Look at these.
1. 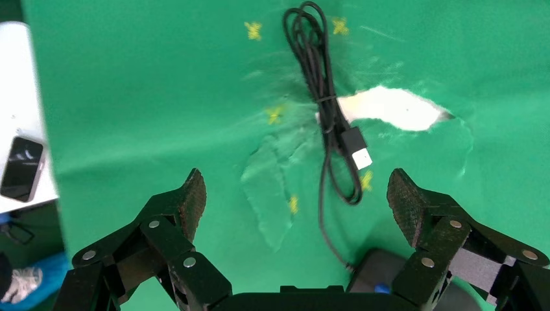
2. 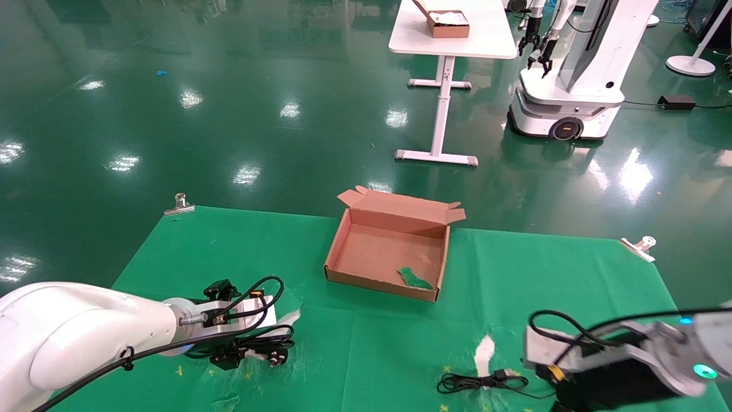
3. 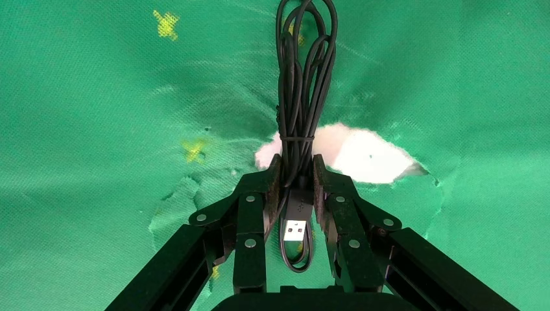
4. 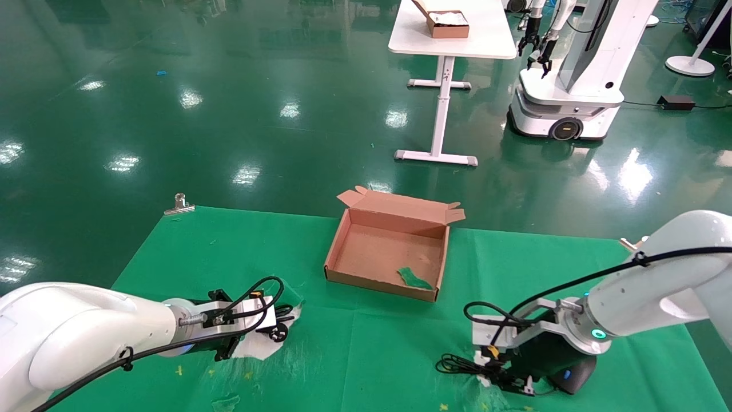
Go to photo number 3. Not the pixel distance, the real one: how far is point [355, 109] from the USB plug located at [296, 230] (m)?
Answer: My estimate is 0.077 metres.
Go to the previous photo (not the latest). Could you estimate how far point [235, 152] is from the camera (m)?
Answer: That's 0.166 metres.
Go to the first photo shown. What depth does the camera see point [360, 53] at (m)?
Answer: 0.228 metres.
